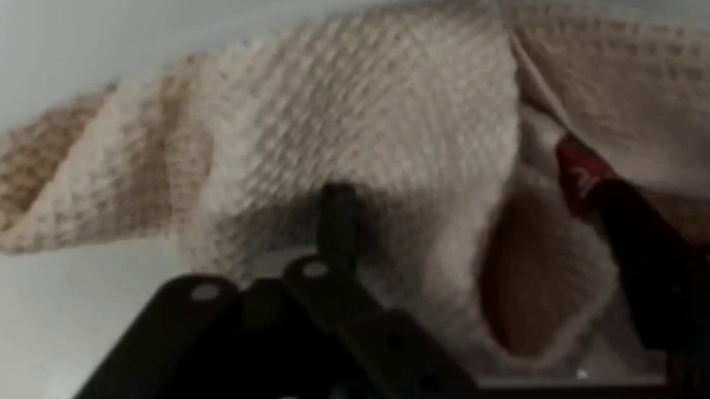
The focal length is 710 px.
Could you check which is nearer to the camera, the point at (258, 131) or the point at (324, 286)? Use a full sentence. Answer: Of the point at (324, 286) and the point at (258, 131), the one nearer the lens is the point at (324, 286).
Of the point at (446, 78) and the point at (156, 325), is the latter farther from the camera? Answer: No
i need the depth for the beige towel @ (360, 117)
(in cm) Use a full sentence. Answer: Relative to the camera, the beige towel @ (360, 117) sits at a depth of 15.1cm.
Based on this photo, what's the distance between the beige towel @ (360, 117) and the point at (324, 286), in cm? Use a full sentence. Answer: A string stretched from the beige towel @ (360, 117) to the point at (324, 286) would measure 4.8cm.
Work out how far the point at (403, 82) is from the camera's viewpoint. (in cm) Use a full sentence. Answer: The point at (403, 82) appears at a camera distance of 15.0cm.
